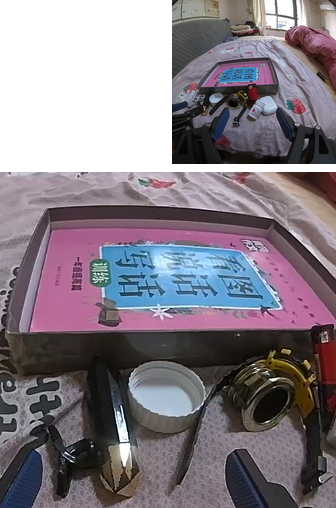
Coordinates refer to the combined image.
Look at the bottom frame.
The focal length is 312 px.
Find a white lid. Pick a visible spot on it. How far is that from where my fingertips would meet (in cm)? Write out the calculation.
Where the fingertips would meet: pixel (136, 452), depth ≈ 13.1 cm
White lid: pixel (166, 396), depth ≈ 20.3 cm
Forward = object depth − fingertip depth = 20.3 − 13.1 = 7.2 cm
Right of the fingertips ≈ 2.0 cm
Down from the fingertips ≈ -1.9 cm
Distance = √(forward² + right² + down²) = √(7.2² + 2.0² + (-1.9)²) = 7.7 cm
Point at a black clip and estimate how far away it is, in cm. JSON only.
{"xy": [74, 456], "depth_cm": 16.9}
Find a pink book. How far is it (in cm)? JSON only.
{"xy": [172, 282], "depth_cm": 28.0}
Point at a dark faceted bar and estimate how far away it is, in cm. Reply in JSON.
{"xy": [111, 428], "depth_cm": 17.5}
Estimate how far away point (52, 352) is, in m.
0.196
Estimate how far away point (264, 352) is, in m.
0.219
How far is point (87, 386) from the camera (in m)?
0.201
